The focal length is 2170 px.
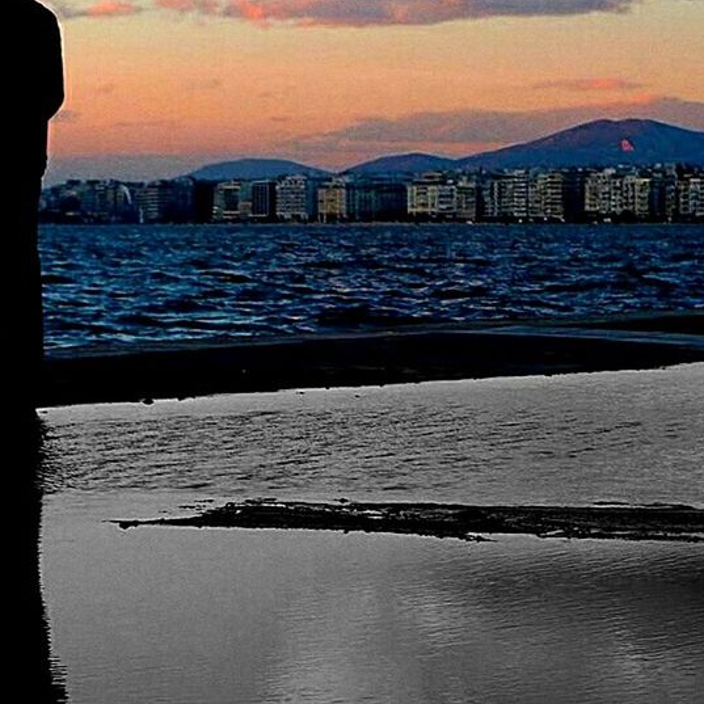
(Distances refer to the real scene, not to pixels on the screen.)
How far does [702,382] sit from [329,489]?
486 cm

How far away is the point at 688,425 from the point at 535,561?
3781 millimetres

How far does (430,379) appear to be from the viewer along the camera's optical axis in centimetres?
1170

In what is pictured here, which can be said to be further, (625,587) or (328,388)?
(328,388)

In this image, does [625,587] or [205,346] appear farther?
[205,346]

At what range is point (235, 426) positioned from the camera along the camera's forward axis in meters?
9.24

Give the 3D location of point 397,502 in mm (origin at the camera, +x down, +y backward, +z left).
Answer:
(489, -7052, -149)

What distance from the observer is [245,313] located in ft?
143

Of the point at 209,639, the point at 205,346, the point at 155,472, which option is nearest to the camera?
the point at 209,639

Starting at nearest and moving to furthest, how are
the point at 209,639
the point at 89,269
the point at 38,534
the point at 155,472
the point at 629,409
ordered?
the point at 209,639 < the point at 38,534 < the point at 155,472 < the point at 629,409 < the point at 89,269

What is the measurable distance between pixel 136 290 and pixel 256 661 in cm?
5176

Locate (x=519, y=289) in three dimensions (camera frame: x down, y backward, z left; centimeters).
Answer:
(-175, -6043, -466)

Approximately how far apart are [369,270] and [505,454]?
68.0 meters

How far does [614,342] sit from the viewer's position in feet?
45.2

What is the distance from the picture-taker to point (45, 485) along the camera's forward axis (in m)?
7.38

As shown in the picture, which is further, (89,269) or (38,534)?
(89,269)

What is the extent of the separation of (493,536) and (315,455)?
198cm

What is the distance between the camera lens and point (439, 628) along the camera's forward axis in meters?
4.98

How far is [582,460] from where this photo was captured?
323 inches

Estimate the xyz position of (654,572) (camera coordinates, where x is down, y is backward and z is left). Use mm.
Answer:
(581, -5744, -798)

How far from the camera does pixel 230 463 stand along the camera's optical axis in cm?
801

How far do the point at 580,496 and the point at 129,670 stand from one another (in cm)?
293

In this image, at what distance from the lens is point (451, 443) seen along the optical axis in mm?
8703
